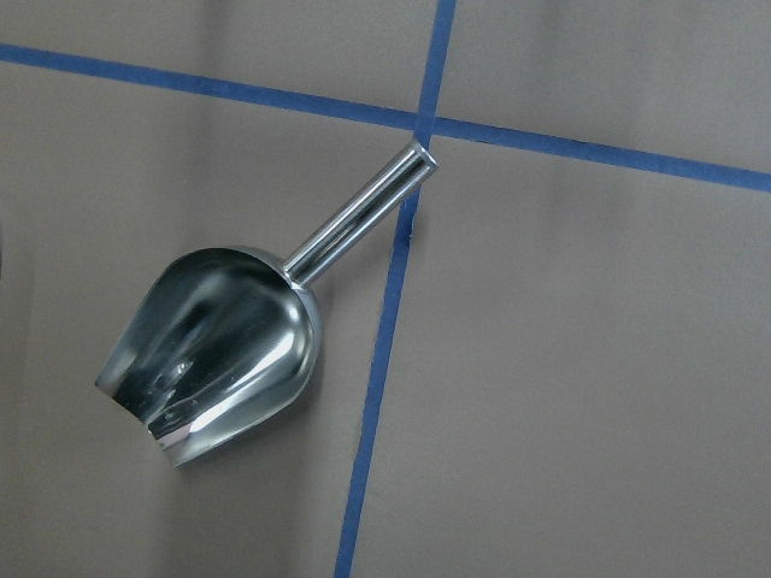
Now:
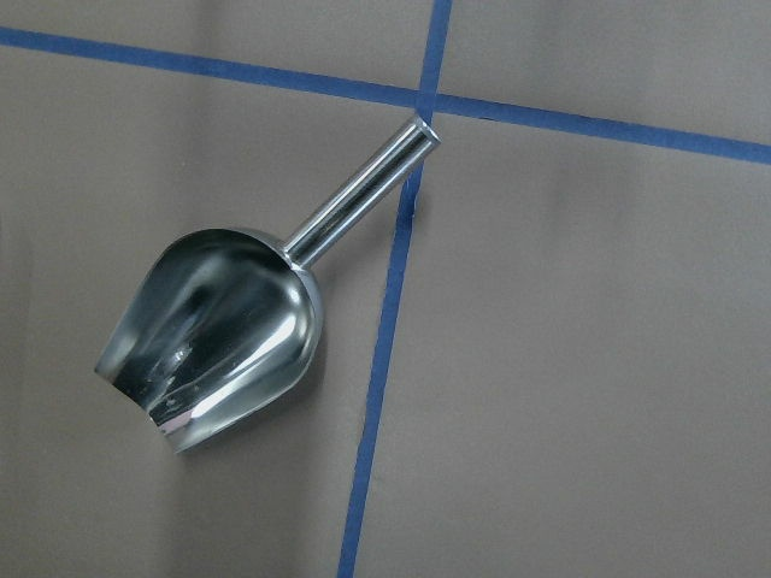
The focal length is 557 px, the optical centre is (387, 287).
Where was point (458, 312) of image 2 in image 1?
[453, 330]
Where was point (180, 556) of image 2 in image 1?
[176, 568]
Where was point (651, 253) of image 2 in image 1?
[642, 275]
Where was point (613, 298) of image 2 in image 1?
[605, 317]
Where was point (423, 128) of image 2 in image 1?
[421, 153]
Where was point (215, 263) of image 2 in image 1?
[215, 280]
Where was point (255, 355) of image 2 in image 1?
[254, 371]
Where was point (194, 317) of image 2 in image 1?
[195, 332]
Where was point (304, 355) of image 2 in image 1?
[302, 372]
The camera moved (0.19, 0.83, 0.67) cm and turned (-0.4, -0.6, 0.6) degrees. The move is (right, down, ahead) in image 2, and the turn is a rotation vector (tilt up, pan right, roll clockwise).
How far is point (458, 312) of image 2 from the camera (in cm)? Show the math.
In image 1: (453, 330)
Lens distortion: small
Without the rotation = (453, 330) rotated by (0.4, 0.6, -0.6) degrees = (459, 325)
Parallax in y = 325 - 312 = 13 px
Pixels from centre = 325 - 287 = 38 px
Depth = (focal length · move down - pixels from centre · move ahead) / parallax = (557 · 0.83 - 38 · 0.67) / 13 = (462.31 - 25.46) / 13 = 436.85 / 13 = 33.6 cm
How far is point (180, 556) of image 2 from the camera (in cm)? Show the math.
In image 1: (176, 568)
Lens distortion: small
Without the rotation = (176, 568) rotated by (0.4, 0.6, -0.6) degrees = (186, 564)
Parallax in y = 564 - 556 = 8 px, too small to triangulate
Depth by eye ≈ 36.2 cm
